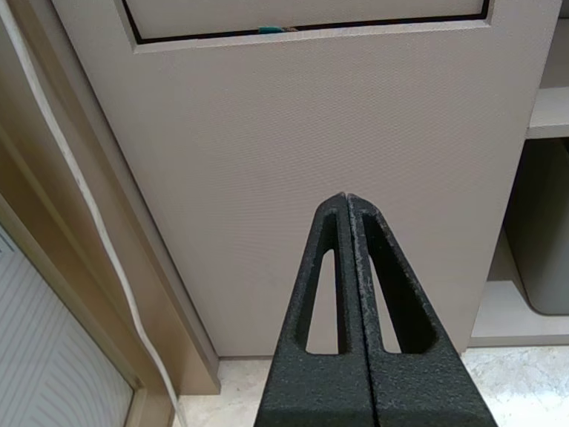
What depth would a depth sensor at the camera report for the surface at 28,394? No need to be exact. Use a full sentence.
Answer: Measured from the camera, the surface at 28,394 is 20 inches away.
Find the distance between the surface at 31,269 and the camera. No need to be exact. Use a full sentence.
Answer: The camera is separated from the surface at 31,269 by 21 inches.
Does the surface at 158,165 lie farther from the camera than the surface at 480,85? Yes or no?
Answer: Yes
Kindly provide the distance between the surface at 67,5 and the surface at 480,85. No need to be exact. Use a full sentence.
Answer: The vector from the surface at 67,5 to the surface at 480,85 has a length of 14 inches.
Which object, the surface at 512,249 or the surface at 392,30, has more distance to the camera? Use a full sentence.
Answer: Of the surface at 512,249 and the surface at 392,30, the more distant from the viewpoint is the surface at 512,249.
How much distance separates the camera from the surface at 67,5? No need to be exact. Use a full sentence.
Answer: The depth of the surface at 67,5 is 16 inches.
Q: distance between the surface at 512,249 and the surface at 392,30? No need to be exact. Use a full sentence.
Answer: In the real scene, the surface at 512,249 and the surface at 392,30 are separated by 23 inches, point to point.
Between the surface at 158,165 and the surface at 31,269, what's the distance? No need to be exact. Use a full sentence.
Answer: Measured in 3D, the distance from the surface at 158,165 to the surface at 31,269 is 7 inches.
